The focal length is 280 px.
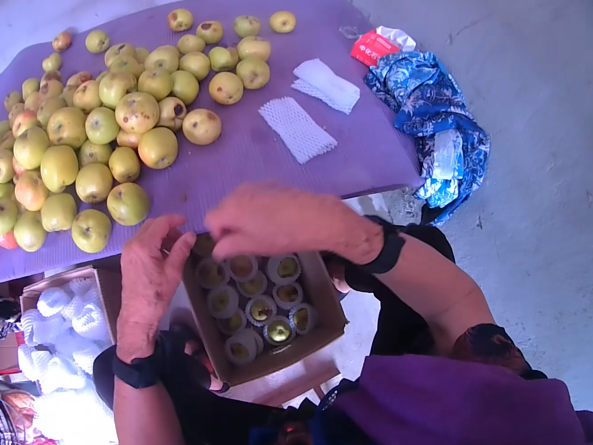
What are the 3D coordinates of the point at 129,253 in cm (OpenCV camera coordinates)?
(-17.1, 3.2, 24.7)

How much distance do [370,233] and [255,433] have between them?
0.323 meters

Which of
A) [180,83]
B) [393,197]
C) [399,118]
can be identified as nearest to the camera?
[180,83]

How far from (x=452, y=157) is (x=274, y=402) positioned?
2.401ft

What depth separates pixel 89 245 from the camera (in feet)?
0.995

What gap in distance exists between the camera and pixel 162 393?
247 mm

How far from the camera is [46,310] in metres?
0.391

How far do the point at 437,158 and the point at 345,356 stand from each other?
23.45 inches

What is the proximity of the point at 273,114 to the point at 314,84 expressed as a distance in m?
0.112

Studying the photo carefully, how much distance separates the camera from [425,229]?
0.388 meters

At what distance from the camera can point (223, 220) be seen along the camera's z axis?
25.9cm

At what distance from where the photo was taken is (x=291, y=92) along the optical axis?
0.486 meters

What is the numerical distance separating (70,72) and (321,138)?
27.04 inches

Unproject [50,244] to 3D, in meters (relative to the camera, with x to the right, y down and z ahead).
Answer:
(-0.402, 0.034, 0.319)

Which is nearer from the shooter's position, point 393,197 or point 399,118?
point 399,118

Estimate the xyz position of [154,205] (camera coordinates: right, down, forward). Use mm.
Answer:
(-212, -27, 376)

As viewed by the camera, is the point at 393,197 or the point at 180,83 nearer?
the point at 180,83

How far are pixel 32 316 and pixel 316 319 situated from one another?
734mm

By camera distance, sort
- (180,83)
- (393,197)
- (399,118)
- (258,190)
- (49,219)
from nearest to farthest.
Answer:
(258,190), (49,219), (180,83), (399,118), (393,197)

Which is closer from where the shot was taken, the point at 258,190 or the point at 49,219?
the point at 258,190

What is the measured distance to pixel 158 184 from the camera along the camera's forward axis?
1.273 feet

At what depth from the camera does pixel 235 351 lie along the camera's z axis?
60.1cm

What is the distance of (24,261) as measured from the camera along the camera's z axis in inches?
11.84
